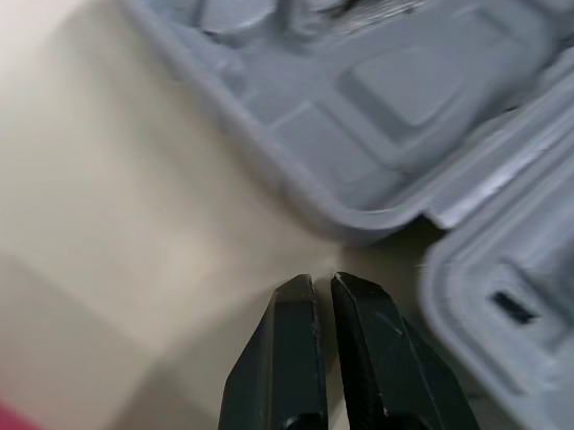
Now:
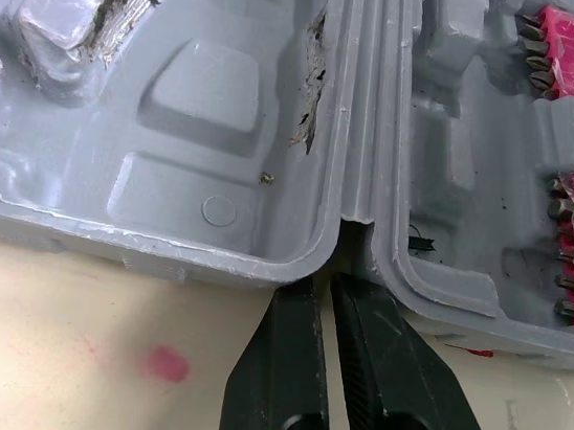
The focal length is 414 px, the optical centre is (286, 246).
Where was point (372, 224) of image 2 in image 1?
moved
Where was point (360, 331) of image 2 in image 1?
on the gripper
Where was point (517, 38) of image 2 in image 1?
out of view
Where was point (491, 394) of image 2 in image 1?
out of view
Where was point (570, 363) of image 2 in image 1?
out of view
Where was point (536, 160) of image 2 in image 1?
out of view
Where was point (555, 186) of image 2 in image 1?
out of view
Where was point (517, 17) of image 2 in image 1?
out of view
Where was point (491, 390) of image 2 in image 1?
out of view
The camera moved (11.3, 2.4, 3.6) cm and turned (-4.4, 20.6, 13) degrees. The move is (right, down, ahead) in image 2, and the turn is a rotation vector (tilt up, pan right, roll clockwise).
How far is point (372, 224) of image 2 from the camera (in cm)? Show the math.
Match in image 1: it moved, so can't triangulate
Estimated depth ≈ 8.4 cm
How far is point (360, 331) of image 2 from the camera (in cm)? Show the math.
Match in image 1: it moves with the camera, so can't triangulate
Estimated depth ≈ 7.2 cm
